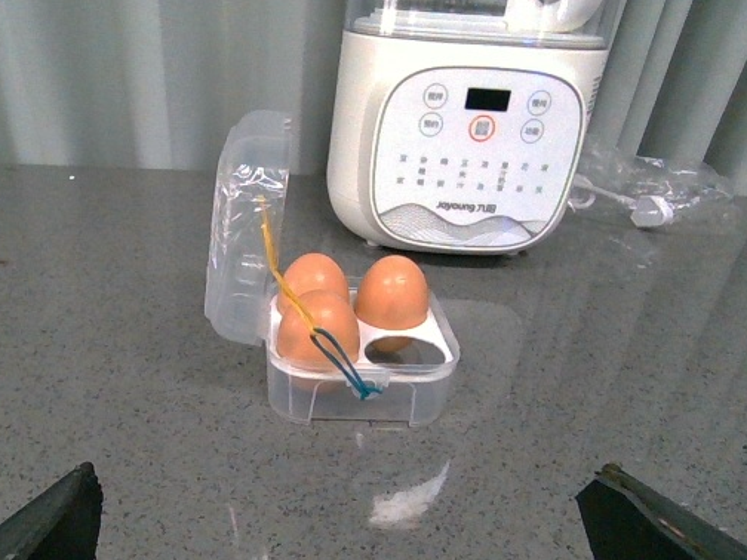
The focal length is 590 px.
Input: What's the minimum gripper opening that fits around the top egg at (393, 292)? I need it in m. Return JSON.
Output: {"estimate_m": 0.039}
Input: hey which is further back, the top egg at (393, 292) or the cream-white appliance
Return JSON.
Output: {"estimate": "cream-white appliance"}
Input: How far is the top egg at (393, 292) away from the cream-white appliance at (464, 97)? I need it in m. Return JSON.
Output: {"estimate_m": 0.184}
